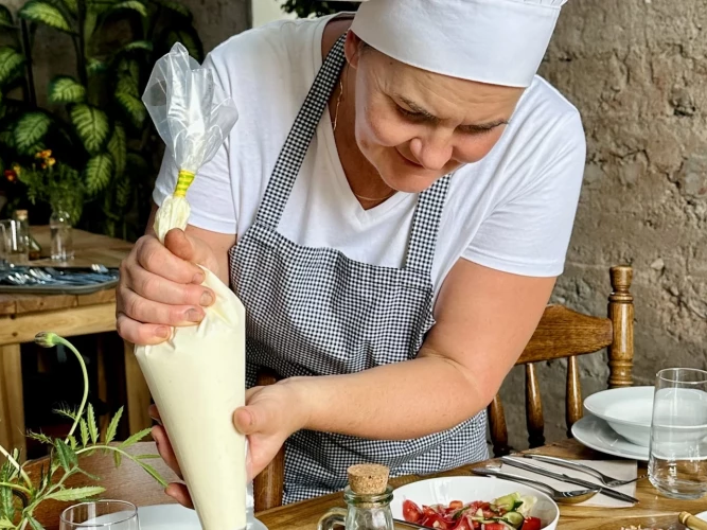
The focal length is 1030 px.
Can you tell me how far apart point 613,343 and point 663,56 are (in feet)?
3.08

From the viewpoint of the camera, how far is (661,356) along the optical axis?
2.70 metres

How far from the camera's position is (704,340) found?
2.59 metres

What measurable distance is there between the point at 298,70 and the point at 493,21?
43 centimetres

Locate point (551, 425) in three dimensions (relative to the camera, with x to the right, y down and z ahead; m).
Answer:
(0.58, 0.47, 3.04)

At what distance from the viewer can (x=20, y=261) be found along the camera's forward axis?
11.7ft

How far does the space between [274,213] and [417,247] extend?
0.23 metres

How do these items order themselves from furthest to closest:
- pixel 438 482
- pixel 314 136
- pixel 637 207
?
pixel 637 207 > pixel 314 136 > pixel 438 482

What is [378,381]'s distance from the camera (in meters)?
1.32

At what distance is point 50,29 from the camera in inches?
228

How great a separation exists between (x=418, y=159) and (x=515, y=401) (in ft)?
6.55

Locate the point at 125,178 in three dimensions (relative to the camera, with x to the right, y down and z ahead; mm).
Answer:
(-1269, -481, 5676)

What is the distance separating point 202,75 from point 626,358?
123 centimetres

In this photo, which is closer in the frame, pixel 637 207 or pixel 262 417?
pixel 262 417

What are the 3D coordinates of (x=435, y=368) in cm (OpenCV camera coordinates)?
(11, 14, 141)

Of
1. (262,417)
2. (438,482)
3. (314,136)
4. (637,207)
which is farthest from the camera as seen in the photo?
(637,207)

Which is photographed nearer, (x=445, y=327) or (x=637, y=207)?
(x=445, y=327)

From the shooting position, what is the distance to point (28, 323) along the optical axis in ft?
9.49

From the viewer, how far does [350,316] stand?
5.28 feet

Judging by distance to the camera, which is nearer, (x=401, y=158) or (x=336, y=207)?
(x=401, y=158)

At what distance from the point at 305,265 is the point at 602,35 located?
1.51 m

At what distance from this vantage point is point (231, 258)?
161 cm

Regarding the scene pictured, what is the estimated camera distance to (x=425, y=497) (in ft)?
4.36
